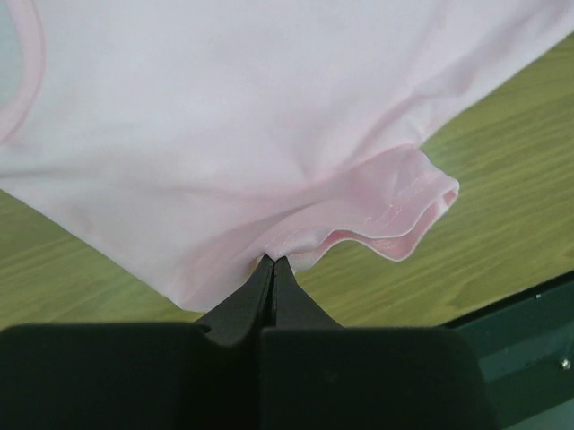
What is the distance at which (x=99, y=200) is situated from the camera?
0.690 feet

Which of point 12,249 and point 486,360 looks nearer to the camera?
point 12,249

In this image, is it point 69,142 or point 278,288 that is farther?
point 69,142

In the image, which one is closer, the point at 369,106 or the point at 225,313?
the point at 225,313

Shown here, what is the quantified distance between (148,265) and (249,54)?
0.476ft

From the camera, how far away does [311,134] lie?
224 mm

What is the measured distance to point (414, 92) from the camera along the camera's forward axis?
22.9 centimetres

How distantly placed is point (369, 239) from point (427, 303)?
0.327 ft

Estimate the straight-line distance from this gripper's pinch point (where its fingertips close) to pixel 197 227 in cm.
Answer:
9.4

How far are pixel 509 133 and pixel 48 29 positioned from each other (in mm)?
297

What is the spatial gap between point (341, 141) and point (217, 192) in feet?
0.282

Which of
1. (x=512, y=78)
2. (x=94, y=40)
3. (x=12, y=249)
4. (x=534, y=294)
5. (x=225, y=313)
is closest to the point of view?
(x=225, y=313)

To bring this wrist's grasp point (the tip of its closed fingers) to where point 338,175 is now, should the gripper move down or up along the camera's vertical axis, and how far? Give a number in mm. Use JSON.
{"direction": "up", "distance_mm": 48}

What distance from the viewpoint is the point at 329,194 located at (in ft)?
0.757

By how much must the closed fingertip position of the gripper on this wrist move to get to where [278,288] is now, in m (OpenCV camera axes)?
(0.003, 0.002, -0.044)

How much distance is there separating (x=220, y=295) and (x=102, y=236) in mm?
82

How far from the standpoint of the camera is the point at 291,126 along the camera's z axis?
0.220 metres

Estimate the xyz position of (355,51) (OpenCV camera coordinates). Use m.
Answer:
(0.041, -0.104, 0.216)

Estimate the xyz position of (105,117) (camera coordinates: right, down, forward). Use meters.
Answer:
(-0.106, -0.058, 0.200)

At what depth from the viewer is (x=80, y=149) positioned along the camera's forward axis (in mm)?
202

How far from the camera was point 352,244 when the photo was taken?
0.250 metres

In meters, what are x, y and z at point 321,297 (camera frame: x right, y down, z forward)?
(0.023, 0.057, 0.256)

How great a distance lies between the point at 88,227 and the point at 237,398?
0.194 m

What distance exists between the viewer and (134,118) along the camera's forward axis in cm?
20.3

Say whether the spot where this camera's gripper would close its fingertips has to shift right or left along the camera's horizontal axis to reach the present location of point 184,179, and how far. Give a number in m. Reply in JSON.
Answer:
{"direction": "left", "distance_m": 0.059}

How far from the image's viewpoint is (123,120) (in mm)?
202

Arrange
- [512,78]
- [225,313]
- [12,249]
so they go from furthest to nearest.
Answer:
[512,78]
[12,249]
[225,313]
